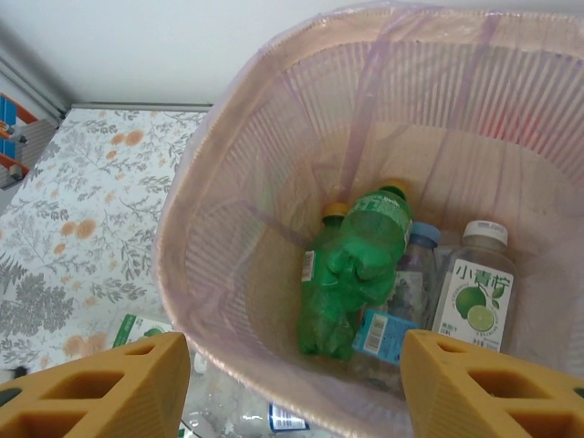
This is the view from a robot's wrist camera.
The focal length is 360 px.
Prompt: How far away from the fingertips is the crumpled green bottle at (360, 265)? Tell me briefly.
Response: Roughly 220 millimetres.

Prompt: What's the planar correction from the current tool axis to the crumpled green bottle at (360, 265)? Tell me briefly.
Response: Shift 57 millimetres right and 99 millimetres down.

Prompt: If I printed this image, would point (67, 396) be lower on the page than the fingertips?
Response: Yes.

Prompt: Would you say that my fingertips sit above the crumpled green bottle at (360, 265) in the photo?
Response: No.

